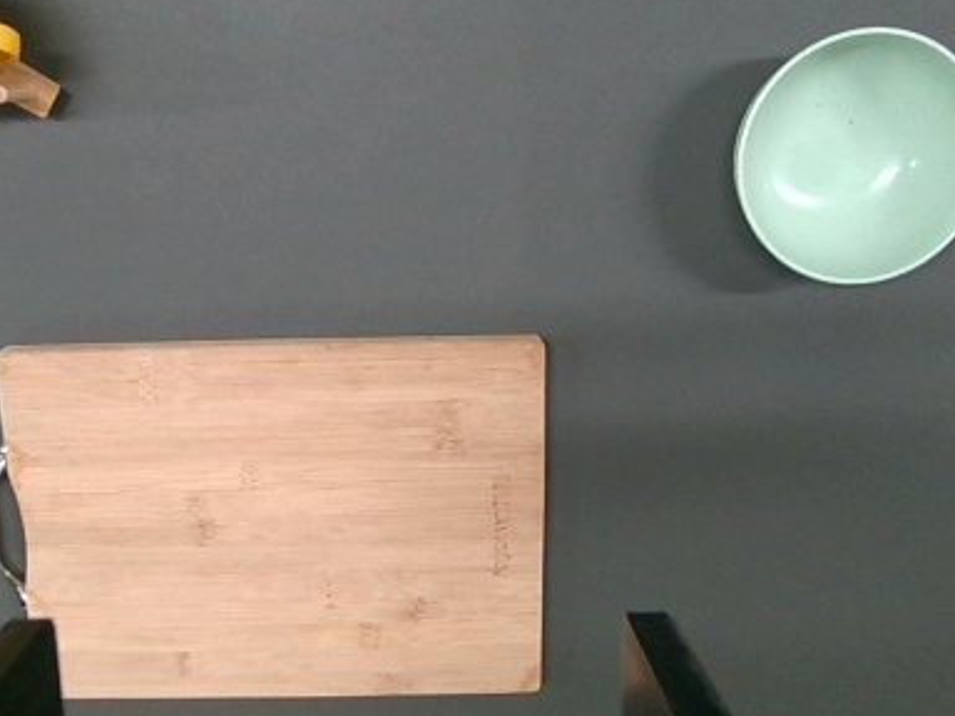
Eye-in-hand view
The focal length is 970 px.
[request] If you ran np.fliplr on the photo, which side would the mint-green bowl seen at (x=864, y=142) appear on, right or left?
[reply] Left.
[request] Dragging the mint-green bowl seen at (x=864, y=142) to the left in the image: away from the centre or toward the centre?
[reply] Toward the centre.
